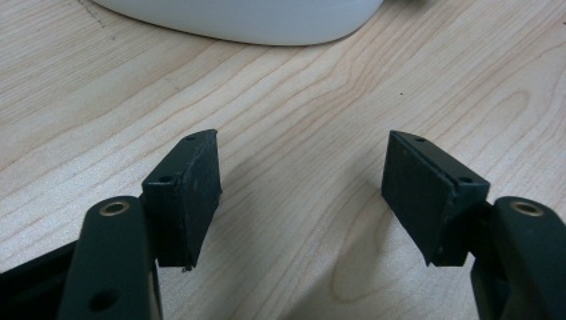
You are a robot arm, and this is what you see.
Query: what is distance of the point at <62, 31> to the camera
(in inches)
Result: Maybe 5.5 inches.
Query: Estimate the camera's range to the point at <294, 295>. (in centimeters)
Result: About 9.2 centimeters.
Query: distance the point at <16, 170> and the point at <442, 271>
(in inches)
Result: approx 6.2 inches
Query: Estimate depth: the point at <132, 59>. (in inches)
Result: Roughly 5.3 inches from the viewpoint.
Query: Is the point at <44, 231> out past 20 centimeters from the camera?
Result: No
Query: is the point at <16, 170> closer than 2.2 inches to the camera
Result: No
